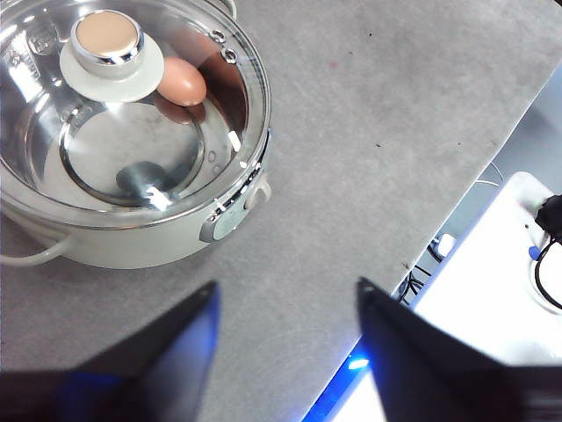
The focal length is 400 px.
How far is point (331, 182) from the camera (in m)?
0.491
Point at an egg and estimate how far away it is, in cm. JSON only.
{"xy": [182, 82], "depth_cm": 40.0}
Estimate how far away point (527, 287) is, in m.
0.528
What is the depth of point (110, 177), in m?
0.406
